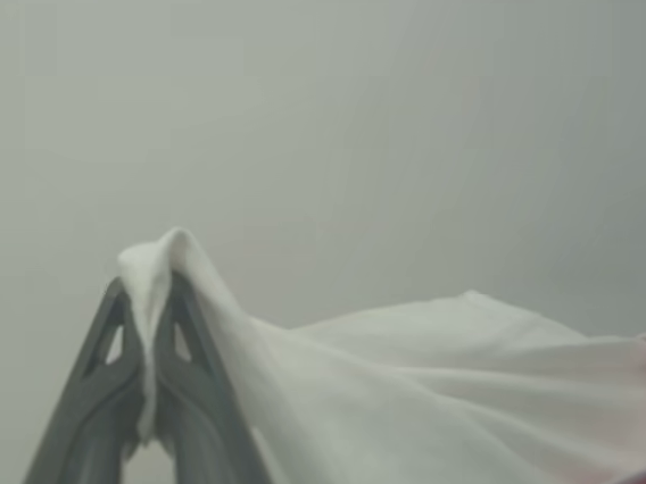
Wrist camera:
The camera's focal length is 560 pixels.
depth at the surface at 17,73:
40.9 cm
depth at the surface at 324,30:
52.5 cm
depth at the surface at 149,118:
45.5 cm
depth at the surface at 72,149:
42.8 cm
depth at the surface at 38,197:
41.6 cm
